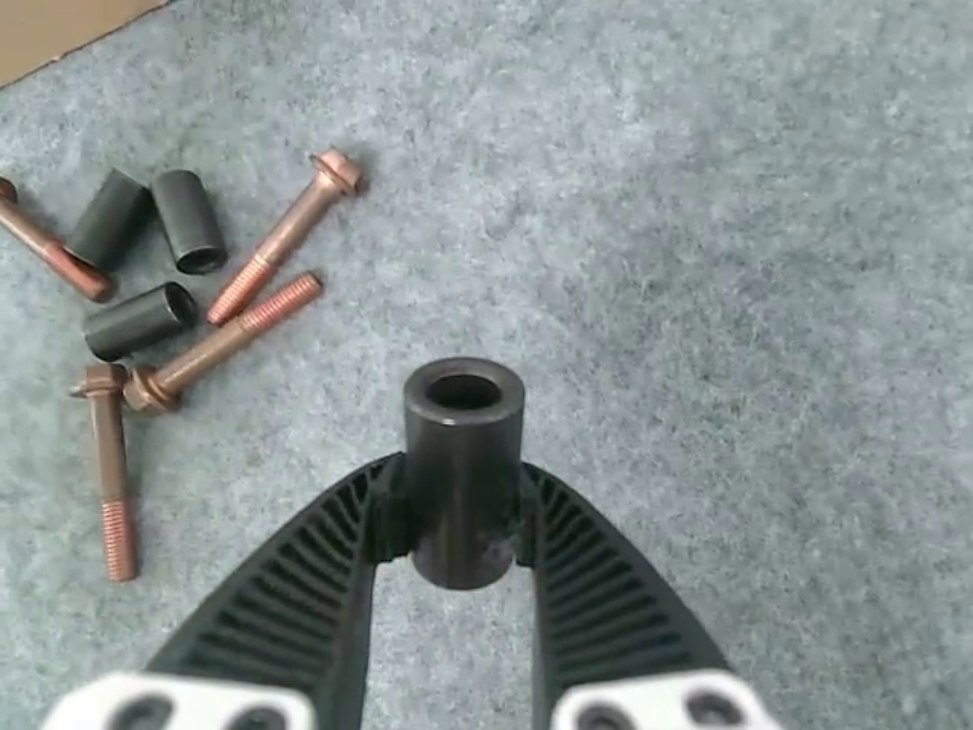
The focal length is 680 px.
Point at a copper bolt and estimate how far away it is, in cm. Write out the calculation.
Pixel: (336, 178)
Edges: (246, 306), (345, 156)
Size in pixels = √((345 - 246)² + (306 - 156)²) = 180 px
Actual size ≈ 6.4 cm
Depth = focal length · actual size / size in pixels = 680 · 6.4 / 180 = 24.2 cm
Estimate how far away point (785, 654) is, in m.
0.194
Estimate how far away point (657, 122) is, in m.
0.229
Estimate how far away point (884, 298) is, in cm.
20.7
